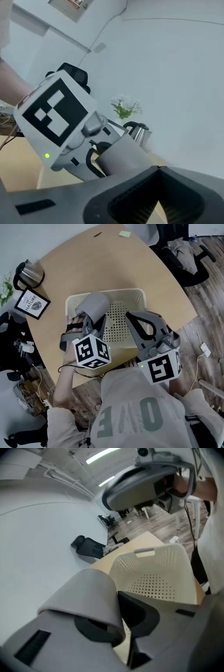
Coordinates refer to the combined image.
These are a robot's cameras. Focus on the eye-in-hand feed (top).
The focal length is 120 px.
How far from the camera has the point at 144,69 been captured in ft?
3.809

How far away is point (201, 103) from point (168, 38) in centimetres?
79.6

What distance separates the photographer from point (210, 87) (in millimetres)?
685

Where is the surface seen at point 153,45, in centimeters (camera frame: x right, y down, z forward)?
(41.2, -73.2, 113.4)

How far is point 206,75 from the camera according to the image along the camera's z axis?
2.349 feet

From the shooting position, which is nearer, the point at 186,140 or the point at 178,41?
the point at 186,140

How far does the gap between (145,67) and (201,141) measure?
0.900 meters

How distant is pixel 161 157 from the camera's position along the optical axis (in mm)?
896

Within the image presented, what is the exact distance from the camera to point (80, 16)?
147.3 cm

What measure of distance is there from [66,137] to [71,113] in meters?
0.027

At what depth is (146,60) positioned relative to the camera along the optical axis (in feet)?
3.834

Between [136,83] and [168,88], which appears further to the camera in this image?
[136,83]

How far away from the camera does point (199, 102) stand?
735mm

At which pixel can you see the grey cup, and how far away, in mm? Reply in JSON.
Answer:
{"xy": [127, 160], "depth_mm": 191}

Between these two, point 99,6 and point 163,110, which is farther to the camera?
point 99,6

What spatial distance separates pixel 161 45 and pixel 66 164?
1.306m

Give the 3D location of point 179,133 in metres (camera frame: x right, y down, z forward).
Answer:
(0.521, 0.177, 0.815)

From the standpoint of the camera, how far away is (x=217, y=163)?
0.572m
